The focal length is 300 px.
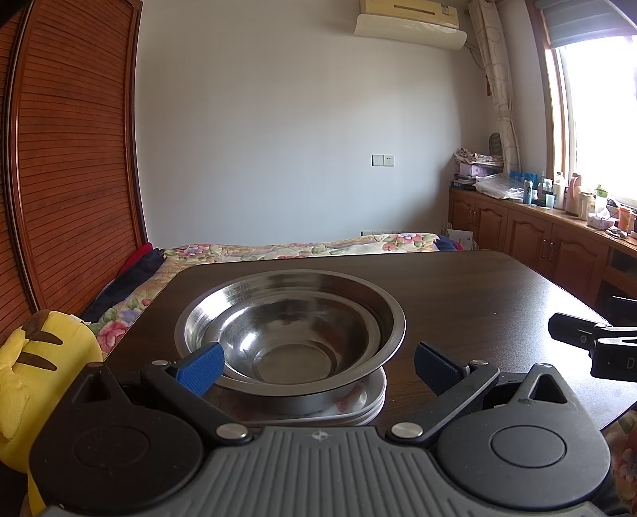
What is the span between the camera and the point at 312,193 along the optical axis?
211.0 centimetres

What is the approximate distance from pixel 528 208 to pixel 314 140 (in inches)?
58.06

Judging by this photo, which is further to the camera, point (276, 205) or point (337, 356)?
point (276, 205)

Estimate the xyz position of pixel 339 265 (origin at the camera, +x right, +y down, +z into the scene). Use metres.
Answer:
(0.030, -0.023, 0.522)

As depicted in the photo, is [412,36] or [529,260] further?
[412,36]

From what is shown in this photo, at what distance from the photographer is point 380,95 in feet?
6.16

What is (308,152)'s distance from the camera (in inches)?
78.66

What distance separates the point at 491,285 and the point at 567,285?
1.12 metres

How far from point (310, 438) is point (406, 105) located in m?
2.38

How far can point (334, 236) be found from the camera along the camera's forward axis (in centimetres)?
224.1

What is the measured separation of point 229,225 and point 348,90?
133.6 centimetres

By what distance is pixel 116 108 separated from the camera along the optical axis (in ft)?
2.84

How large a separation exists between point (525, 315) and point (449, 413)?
364mm

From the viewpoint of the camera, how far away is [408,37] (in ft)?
5.35

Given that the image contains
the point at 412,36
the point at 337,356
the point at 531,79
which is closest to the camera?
the point at 337,356

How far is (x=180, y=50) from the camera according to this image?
1566 mm

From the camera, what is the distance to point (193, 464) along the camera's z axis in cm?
4.7

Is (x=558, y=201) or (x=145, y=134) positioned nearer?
(x=558, y=201)

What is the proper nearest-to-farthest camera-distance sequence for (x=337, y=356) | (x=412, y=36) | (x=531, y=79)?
1. (x=337, y=356)
2. (x=531, y=79)
3. (x=412, y=36)

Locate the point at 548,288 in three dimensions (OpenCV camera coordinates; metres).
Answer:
(0.389, 0.016, 0.405)

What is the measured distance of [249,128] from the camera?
188.8 centimetres

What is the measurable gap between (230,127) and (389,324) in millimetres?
2110

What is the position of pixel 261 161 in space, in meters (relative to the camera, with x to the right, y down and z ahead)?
(-0.427, -0.834, 1.987)
